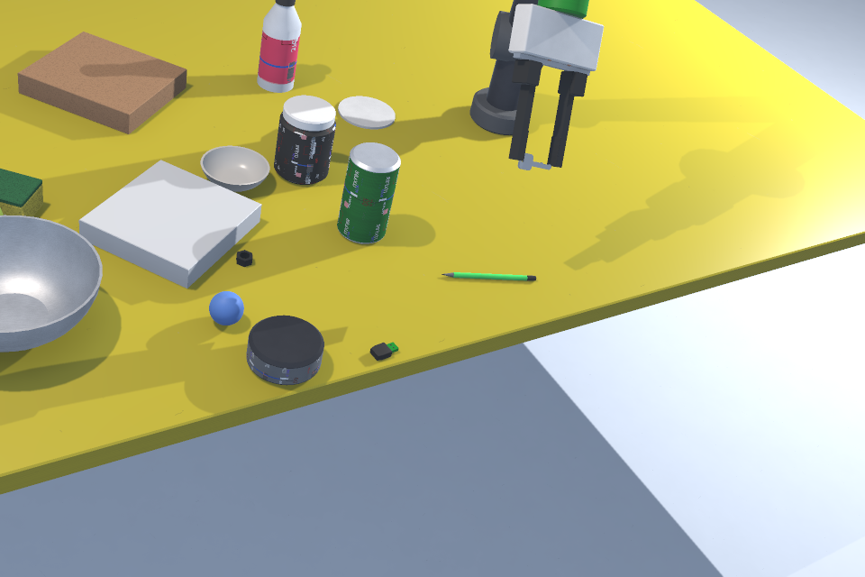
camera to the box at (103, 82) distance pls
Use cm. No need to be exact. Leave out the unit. 150
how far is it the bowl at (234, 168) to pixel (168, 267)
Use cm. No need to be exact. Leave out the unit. 25
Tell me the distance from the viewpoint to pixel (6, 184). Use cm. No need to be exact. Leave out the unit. 127
